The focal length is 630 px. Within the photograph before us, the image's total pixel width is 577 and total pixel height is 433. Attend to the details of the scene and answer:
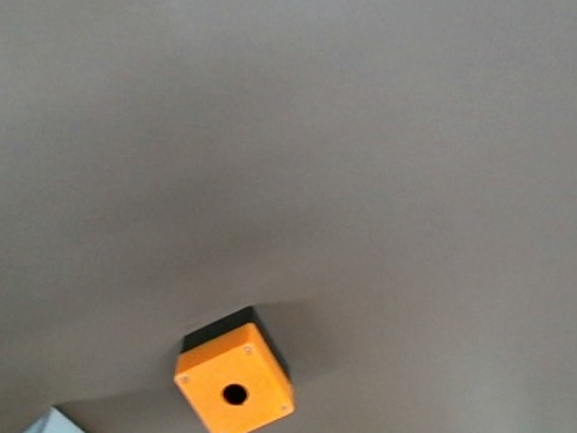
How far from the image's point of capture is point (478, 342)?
58.2cm

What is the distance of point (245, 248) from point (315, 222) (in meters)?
0.064

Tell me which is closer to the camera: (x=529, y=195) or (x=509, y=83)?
(x=509, y=83)

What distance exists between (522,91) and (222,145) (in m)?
0.246

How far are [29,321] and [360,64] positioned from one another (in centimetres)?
36.0

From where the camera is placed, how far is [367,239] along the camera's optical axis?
541 mm

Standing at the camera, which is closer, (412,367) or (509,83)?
(509,83)

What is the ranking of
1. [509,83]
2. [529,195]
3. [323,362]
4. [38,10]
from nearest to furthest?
[38,10]
[509,83]
[529,195]
[323,362]

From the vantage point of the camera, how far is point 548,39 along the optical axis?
0.487 metres

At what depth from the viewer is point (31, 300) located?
548mm

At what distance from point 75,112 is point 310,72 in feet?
0.610

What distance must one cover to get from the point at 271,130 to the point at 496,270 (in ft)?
0.778

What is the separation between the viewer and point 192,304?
555mm

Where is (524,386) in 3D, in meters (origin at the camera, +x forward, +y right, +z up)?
(0.601, 0.230, -0.166)

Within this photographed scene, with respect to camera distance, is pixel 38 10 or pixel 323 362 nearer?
pixel 38 10

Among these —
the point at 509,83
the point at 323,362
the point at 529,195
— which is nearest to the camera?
the point at 509,83

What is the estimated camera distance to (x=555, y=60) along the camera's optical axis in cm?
49.3

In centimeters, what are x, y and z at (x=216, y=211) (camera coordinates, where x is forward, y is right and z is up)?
(52.6, -6.0, 0.4)

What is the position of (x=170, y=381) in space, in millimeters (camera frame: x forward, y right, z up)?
(582, -108, -153)

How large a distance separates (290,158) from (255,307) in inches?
5.50

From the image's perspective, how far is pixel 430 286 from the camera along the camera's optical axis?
55.9 centimetres

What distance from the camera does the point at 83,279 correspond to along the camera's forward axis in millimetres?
543

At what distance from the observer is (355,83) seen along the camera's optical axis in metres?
0.494
